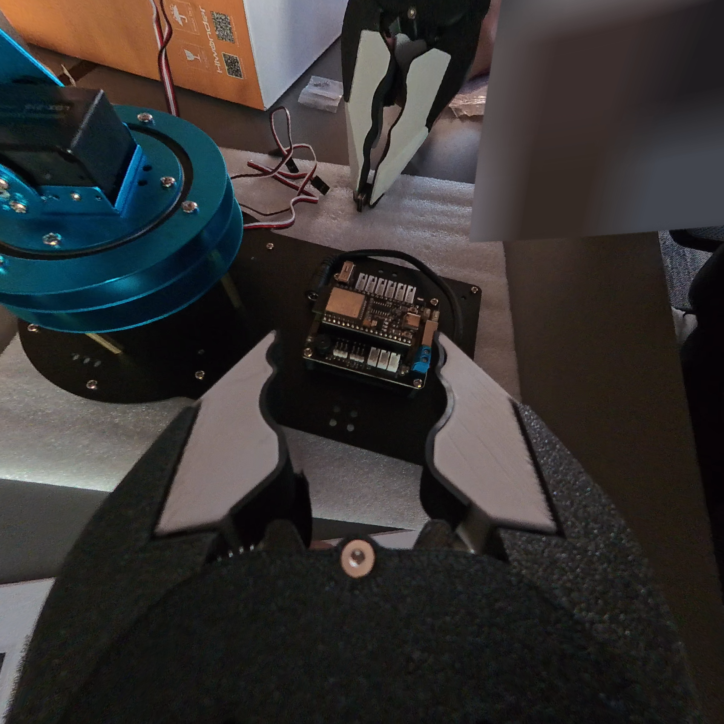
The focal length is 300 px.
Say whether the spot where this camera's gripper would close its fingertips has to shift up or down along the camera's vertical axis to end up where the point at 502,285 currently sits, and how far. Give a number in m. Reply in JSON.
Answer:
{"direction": "up", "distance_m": 0.043}

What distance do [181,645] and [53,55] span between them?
0.547m

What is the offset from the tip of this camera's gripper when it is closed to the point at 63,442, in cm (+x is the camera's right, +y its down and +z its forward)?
(-15.8, 5.7, 0.8)

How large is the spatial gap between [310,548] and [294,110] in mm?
385

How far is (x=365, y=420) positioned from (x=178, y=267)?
0.115 m

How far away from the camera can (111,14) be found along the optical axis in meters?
0.272

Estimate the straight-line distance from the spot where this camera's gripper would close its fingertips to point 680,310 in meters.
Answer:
0.486

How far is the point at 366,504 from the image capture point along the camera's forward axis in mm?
159

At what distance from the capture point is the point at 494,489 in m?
0.067

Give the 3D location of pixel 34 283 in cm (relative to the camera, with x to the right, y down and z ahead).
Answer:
(-12.0, -2.9, 11.1)

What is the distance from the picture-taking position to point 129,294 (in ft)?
0.402

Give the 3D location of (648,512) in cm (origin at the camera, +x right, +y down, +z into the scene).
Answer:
(16.0, 8.4, 17.0)

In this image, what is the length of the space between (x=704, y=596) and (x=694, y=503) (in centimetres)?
4.6

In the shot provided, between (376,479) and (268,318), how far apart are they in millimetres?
116

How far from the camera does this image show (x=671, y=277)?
1.206 meters

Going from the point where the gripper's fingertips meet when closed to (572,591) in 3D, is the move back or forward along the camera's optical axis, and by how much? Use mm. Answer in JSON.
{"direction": "back", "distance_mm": 102}

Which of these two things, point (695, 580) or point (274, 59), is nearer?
point (695, 580)

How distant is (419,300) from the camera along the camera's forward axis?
18.2cm

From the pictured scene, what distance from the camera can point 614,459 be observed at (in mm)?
181

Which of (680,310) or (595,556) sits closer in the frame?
(595,556)

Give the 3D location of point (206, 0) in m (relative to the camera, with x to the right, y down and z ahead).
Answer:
(-0.123, -0.285, 0.240)

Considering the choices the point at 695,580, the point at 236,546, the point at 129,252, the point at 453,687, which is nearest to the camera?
the point at 453,687

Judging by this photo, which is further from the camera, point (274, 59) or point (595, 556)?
point (274, 59)

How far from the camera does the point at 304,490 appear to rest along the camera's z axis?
6.28 inches

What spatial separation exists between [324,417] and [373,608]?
0.124m

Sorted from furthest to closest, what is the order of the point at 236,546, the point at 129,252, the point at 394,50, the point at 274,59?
the point at 274,59 → the point at 394,50 → the point at 129,252 → the point at 236,546

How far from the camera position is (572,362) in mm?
207
